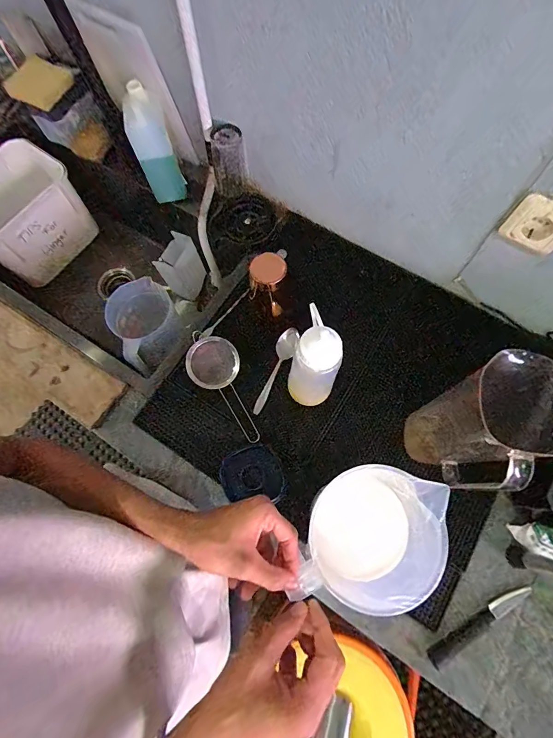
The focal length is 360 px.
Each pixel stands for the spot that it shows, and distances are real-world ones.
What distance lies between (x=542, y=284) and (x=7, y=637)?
0.808 meters

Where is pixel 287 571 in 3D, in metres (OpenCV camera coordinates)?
(0.011, 0.208, 0.366)

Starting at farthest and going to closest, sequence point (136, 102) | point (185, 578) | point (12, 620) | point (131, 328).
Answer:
1. point (131, 328)
2. point (136, 102)
3. point (185, 578)
4. point (12, 620)

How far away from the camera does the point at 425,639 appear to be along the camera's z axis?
545mm

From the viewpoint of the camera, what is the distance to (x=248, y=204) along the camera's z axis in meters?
0.780

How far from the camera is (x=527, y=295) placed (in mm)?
637

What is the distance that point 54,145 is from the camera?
888mm

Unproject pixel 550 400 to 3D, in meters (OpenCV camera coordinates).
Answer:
(0.312, 0.036, 0.405)

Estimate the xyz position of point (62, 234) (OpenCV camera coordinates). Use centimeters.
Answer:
(-56.4, -35.4, 94.0)

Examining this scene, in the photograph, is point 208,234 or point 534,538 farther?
point 208,234

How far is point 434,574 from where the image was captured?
0.377 m

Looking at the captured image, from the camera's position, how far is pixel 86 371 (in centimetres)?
67.5

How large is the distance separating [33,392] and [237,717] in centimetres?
60.9

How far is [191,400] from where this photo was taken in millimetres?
664

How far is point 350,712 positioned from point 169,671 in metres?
0.456

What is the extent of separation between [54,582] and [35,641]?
0.129 ft

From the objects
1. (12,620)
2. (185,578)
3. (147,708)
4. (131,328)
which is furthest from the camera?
(131,328)

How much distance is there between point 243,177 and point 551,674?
1.013 meters

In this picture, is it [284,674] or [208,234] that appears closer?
[284,674]

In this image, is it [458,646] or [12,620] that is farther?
[458,646]

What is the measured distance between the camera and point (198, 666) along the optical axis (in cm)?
42.4

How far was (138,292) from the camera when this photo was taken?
75.6 cm

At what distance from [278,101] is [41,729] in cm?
81.8
